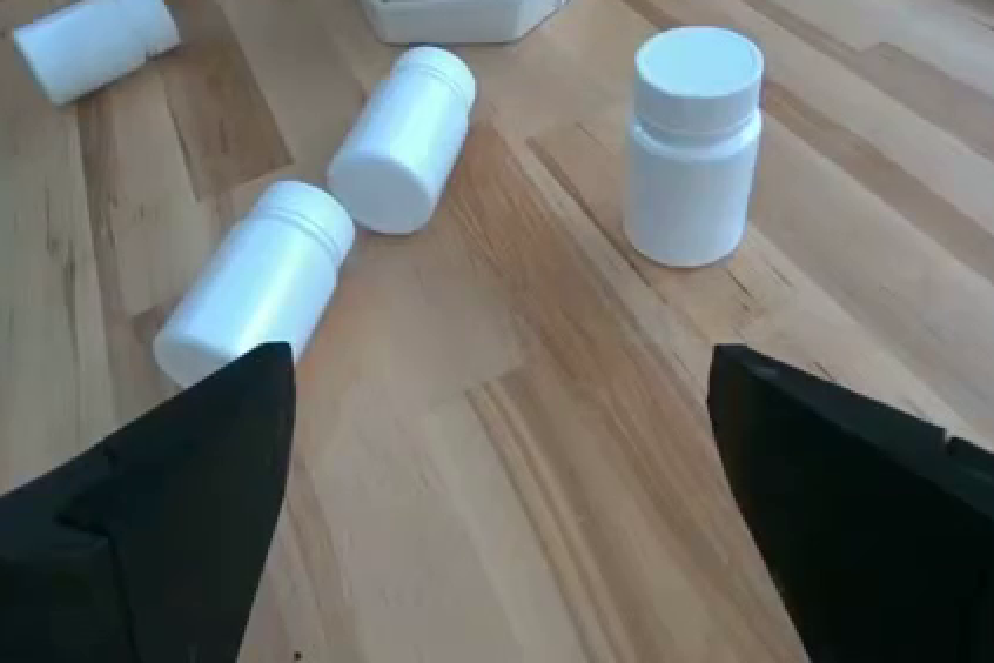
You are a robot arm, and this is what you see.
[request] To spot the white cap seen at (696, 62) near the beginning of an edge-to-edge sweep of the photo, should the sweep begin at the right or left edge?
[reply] right
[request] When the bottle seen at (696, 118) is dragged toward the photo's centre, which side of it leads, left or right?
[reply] left
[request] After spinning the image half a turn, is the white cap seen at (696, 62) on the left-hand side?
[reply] yes
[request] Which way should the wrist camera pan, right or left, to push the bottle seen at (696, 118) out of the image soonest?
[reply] left
